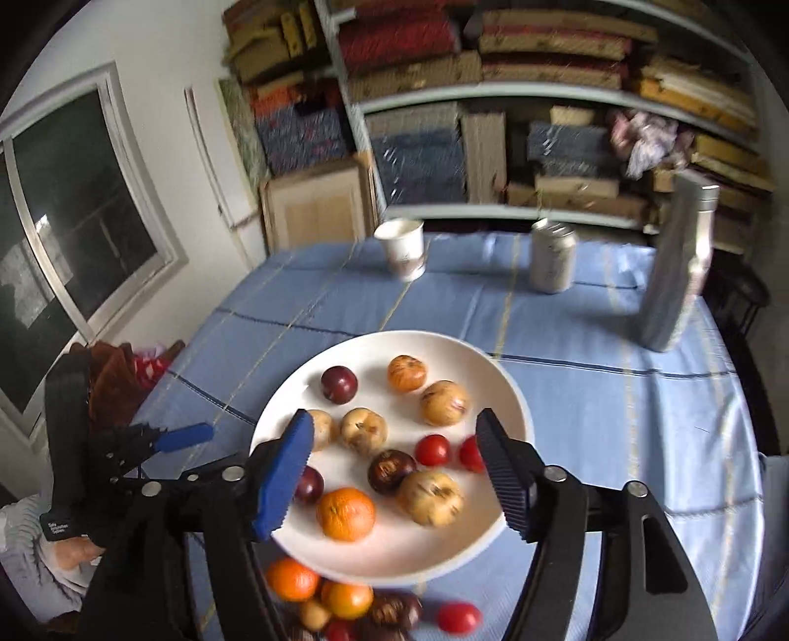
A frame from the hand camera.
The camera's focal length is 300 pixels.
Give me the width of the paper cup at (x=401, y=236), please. about 6.2 centimeters
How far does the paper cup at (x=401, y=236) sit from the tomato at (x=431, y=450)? about 30.5 centimeters
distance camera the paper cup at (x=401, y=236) about 42.3 centimeters
